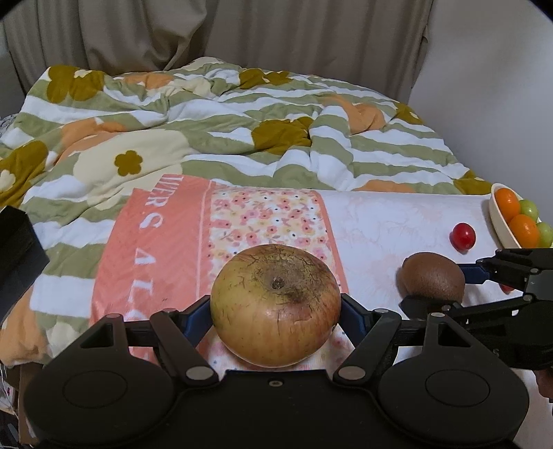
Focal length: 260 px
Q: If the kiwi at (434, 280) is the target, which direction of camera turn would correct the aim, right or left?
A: right
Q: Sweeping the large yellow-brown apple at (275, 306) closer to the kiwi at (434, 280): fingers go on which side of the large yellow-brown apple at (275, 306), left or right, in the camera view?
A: left
